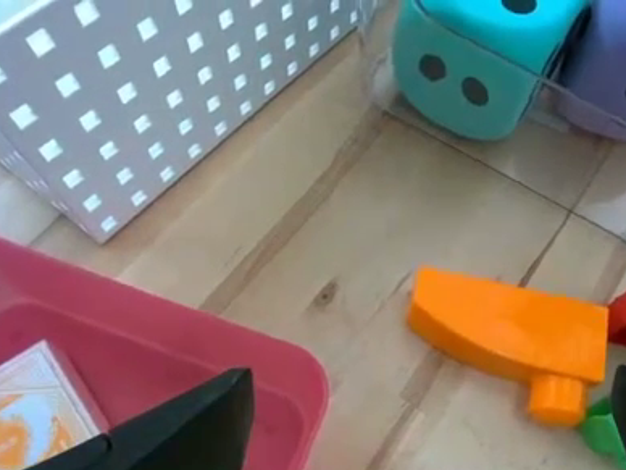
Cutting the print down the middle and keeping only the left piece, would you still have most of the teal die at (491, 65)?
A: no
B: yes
A
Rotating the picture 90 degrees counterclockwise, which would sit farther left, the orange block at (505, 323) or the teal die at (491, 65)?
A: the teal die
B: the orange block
A
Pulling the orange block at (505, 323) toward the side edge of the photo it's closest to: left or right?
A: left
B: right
B
